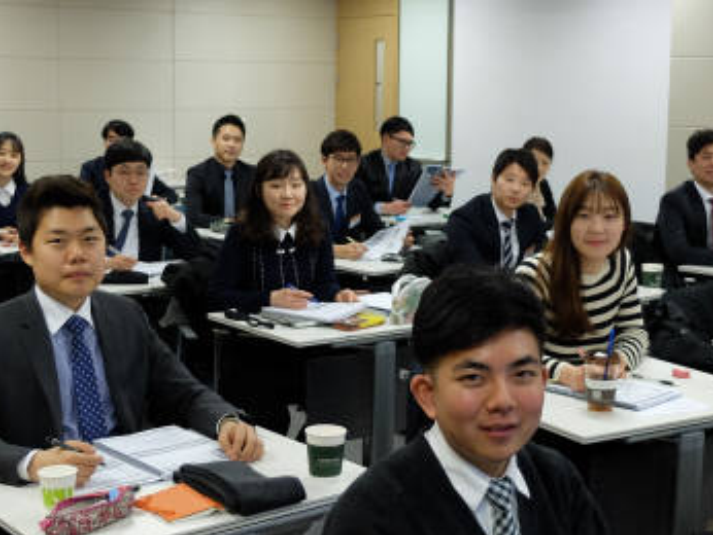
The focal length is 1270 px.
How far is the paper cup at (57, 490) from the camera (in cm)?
262.7
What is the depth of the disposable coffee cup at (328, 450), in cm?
287.3
